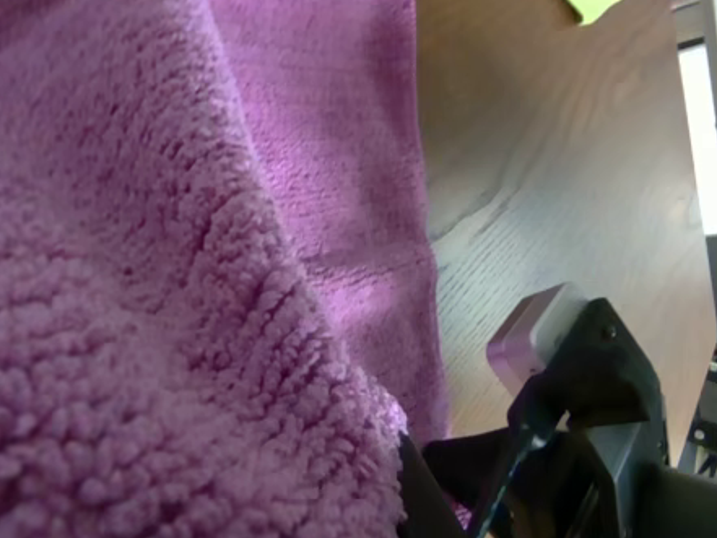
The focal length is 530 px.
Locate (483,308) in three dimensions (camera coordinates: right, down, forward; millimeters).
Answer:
(77, 24, 325)

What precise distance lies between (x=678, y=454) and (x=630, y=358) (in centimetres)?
59.7

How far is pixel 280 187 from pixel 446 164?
0.405 ft

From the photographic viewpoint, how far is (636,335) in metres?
0.534

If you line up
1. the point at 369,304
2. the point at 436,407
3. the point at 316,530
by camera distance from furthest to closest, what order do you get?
the point at 436,407, the point at 369,304, the point at 316,530

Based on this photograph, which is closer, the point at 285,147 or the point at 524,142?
the point at 285,147

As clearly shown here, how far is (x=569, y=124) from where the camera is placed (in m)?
0.420

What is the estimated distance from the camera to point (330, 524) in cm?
6.3

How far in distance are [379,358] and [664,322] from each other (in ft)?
1.643

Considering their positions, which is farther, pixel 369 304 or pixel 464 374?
pixel 464 374

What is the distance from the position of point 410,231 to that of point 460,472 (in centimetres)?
11.5

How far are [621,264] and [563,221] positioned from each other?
13.9 cm

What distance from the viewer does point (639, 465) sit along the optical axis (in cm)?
18.6

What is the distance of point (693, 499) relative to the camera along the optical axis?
0.175 m

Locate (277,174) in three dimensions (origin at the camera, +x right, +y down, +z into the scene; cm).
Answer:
(-3.2, -3.7, 20.8)

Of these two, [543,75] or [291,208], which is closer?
[291,208]

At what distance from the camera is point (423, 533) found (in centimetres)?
6.0

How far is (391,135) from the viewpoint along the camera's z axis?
25.7cm

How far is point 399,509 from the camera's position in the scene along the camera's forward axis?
0.067m

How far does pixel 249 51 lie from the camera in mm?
200

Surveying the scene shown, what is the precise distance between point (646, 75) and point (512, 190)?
336 mm

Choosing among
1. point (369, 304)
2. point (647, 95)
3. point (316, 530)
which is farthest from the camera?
point (647, 95)

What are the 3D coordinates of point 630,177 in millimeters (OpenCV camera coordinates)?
(272, -91, 522)
